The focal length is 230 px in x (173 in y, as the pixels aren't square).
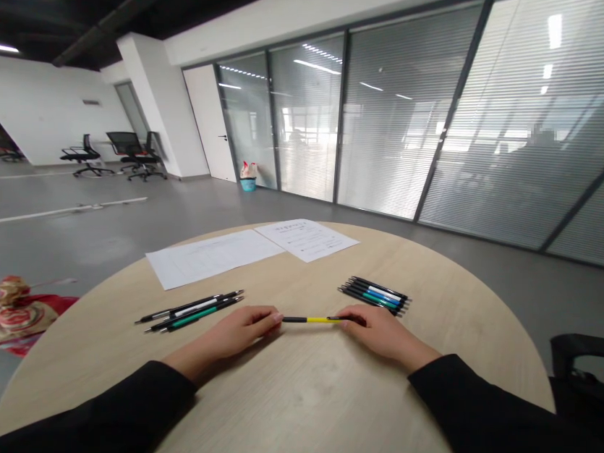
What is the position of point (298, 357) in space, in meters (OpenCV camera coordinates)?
(-0.004, 0.266, 0.344)

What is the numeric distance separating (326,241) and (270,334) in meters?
0.402

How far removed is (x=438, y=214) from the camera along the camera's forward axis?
2657 mm

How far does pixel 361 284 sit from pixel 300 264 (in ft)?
0.560

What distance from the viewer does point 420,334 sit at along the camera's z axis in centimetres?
37.2

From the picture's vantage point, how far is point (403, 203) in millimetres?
5648

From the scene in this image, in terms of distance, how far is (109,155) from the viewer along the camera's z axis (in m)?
5.225

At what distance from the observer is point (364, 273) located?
553mm

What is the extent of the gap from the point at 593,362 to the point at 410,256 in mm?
533

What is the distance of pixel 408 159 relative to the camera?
6.371m

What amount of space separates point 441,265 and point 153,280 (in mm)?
701

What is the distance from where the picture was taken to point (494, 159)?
186.84 inches

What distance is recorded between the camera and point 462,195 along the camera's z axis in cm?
331.5

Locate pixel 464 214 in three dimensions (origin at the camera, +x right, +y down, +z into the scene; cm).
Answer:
(206.7, -19.9, 273.0)

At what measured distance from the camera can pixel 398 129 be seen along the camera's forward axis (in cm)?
637.0

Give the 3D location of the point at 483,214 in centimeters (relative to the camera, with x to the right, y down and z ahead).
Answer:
(238.5, -21.4, 279.8)
